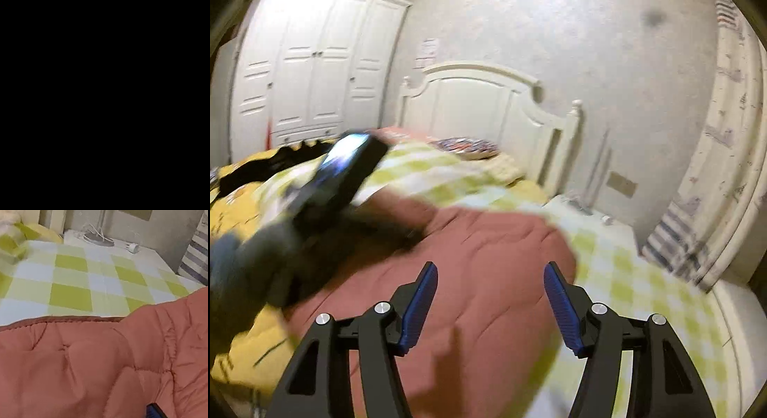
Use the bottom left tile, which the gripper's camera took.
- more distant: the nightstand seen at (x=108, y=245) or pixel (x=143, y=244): pixel (x=143, y=244)
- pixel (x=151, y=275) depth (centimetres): 45.3
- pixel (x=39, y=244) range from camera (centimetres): 42.6
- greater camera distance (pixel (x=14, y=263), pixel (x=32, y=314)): pixel (x=14, y=263)
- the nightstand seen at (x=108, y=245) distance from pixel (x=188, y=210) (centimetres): 56.0
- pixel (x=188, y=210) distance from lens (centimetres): 110.9
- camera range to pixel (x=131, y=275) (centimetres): 42.1
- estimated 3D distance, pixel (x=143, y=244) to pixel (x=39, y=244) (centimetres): 90.6
